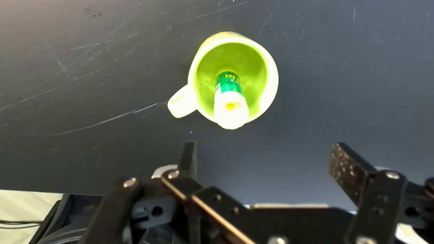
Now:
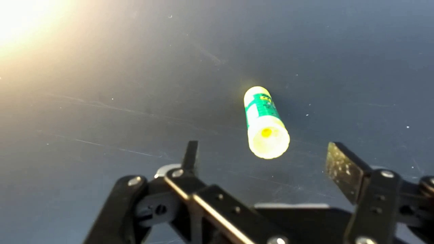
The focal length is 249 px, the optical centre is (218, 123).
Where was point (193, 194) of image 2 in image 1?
on the gripper
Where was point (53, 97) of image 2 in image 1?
out of view
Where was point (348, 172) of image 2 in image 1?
on the gripper
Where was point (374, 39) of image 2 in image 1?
out of view
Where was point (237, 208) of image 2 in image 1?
on the gripper
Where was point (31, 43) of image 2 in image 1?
out of view
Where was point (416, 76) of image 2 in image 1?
out of view
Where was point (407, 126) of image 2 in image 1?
out of view
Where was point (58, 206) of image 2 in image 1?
out of view
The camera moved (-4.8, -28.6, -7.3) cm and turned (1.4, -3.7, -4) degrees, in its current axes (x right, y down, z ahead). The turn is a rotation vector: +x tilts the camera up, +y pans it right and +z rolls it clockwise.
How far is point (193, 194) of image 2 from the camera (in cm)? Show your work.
Match in image 1: it moves with the camera, so can't triangulate
Estimated depth ≈ 9.6 cm
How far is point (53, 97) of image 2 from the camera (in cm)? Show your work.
Match in image 1: out of view, so can't triangulate
Estimated depth ≈ 30.8 cm
